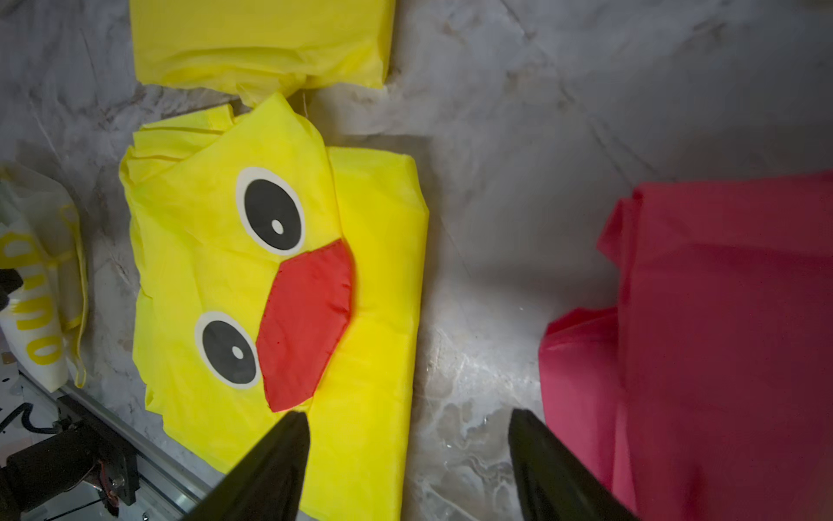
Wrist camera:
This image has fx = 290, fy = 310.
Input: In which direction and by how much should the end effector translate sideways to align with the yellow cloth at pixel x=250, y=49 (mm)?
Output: Left by 95 mm
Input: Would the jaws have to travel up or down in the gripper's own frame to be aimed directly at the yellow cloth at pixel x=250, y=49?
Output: Up
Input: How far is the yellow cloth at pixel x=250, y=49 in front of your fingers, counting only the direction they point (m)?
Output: About 0.139 m
